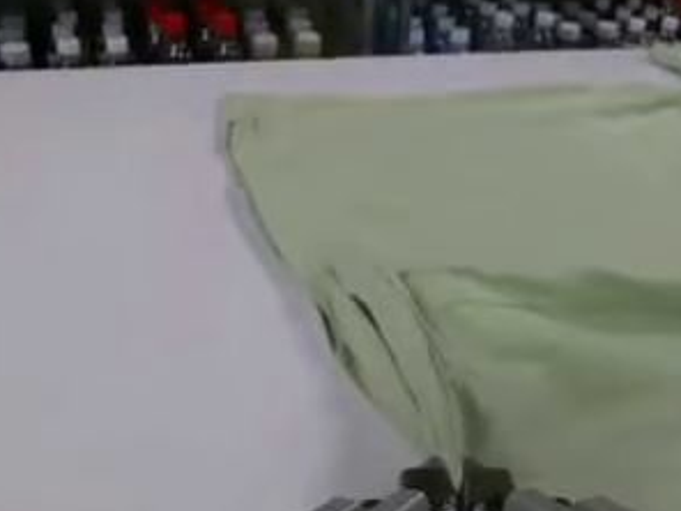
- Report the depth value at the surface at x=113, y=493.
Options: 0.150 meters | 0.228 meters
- 0.228 meters
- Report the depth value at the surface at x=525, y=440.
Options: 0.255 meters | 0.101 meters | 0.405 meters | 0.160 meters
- 0.255 meters
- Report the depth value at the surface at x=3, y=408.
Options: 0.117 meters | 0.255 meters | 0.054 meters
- 0.255 meters
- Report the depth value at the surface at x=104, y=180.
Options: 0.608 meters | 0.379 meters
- 0.379 meters
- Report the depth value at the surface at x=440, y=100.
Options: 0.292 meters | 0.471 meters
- 0.471 meters
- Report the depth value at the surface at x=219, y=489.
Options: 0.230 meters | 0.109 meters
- 0.230 meters
